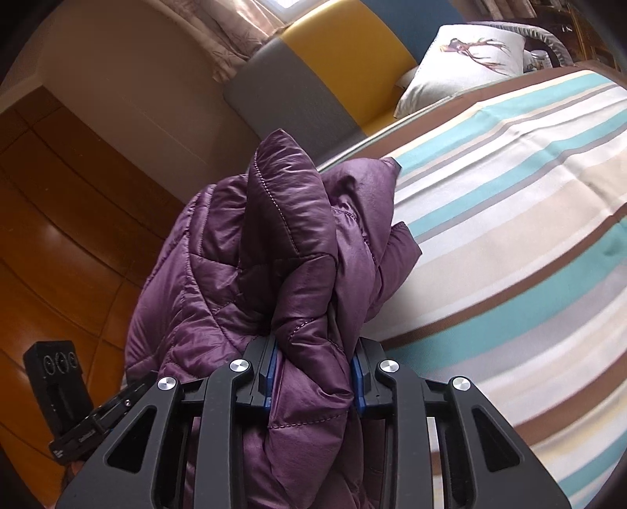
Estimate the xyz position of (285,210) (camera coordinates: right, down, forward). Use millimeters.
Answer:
(-13, -22, 101)

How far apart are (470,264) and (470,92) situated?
27.2 centimetres

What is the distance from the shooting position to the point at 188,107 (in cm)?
105.0

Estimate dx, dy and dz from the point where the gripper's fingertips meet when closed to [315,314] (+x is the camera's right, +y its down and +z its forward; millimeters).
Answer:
(-1, -16, -37)

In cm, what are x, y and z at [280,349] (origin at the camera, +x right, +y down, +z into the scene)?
(-1.4, 3.6, 9.4)

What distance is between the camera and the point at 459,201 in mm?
173

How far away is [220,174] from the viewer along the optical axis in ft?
4.661

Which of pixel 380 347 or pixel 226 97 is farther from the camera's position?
pixel 226 97

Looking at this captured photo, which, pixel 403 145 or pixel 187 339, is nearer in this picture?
pixel 187 339

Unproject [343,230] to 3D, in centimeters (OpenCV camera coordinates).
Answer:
(1.3, -1.4, 10.9)

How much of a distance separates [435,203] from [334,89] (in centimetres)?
85.3

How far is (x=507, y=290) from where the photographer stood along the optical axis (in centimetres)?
11.6

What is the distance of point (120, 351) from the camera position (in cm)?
85.0

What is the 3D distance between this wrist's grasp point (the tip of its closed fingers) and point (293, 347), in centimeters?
4.3

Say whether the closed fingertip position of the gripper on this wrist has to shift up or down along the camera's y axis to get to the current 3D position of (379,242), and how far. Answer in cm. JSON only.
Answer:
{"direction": "up", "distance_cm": 4.6}

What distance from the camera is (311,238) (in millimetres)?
98

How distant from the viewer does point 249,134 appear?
121.6cm

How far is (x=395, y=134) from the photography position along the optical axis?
284 mm

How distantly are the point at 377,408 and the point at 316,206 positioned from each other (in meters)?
0.084

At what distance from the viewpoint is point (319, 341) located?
0.087 meters

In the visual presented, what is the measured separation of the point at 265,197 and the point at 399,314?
0.120 metres

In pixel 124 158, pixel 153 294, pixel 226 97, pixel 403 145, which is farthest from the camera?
pixel 124 158

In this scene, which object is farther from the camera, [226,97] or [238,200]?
[226,97]

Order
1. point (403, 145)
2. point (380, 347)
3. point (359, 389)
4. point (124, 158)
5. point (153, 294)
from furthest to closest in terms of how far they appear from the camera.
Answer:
point (124, 158), point (403, 145), point (153, 294), point (380, 347), point (359, 389)

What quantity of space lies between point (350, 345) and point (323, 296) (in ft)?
0.076

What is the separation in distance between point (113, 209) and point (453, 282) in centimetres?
166.2

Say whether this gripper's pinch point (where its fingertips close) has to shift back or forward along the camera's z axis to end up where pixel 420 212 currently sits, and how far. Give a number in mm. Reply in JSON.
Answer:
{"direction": "forward", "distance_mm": 67}
